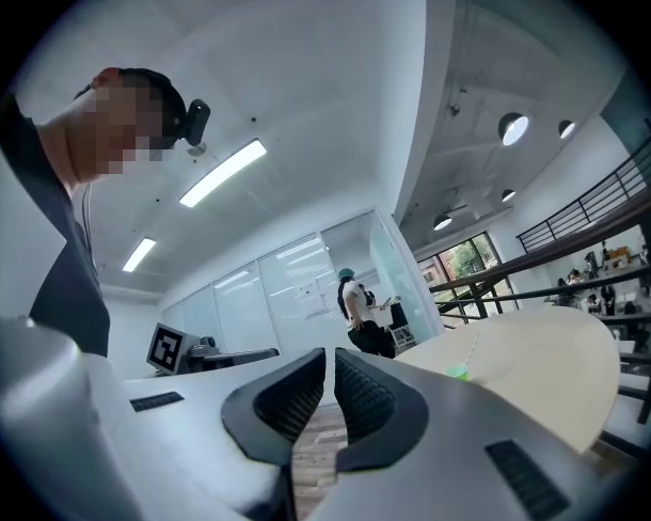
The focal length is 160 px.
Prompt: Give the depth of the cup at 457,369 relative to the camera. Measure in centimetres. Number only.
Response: 34.6

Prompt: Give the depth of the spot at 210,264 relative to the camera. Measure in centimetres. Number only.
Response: 266.5

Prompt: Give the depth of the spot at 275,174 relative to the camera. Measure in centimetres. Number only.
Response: 247.6

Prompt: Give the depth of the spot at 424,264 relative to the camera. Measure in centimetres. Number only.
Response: 511.6

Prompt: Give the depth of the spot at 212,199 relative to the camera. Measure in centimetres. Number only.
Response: 241.5

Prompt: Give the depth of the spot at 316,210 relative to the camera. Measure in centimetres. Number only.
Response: 242.8

